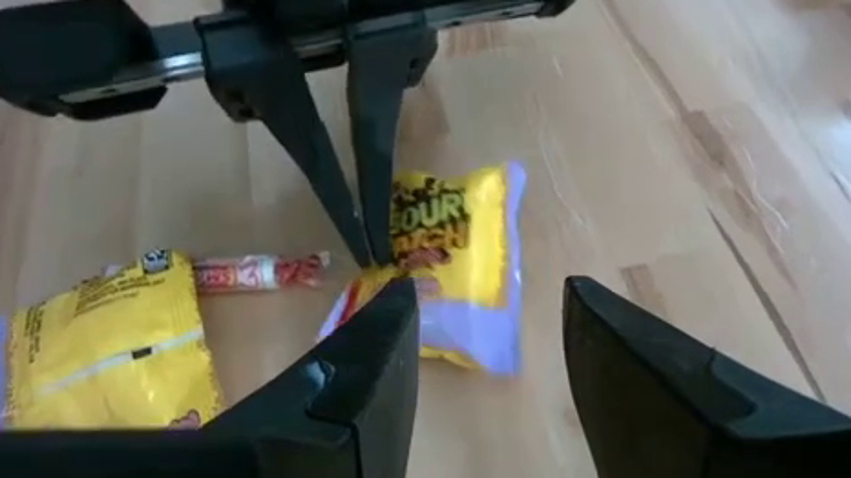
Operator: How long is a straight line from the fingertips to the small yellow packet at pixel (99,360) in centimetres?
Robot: 14.7
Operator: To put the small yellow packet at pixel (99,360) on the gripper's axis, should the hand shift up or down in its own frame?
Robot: down
